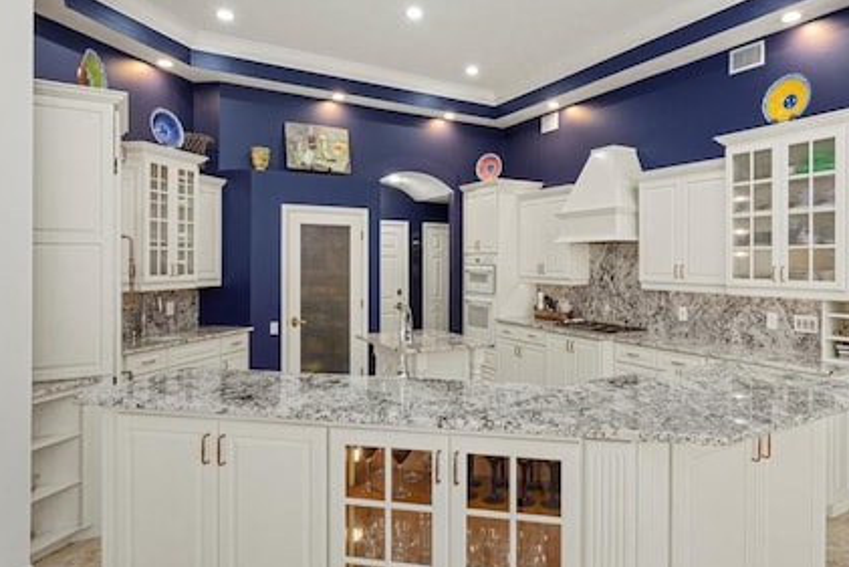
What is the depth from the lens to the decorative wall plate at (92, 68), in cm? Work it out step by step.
Opposite edges: (92, 49), (92, 87)
Actual span across the view ~ 28.0 cm
Span in the image = 87 - 49 = 38 px
Focal length ~ 580 px
Distance = focal length * actual span / span in the image = 580 * 28.0 / 38 = 427.4 cm
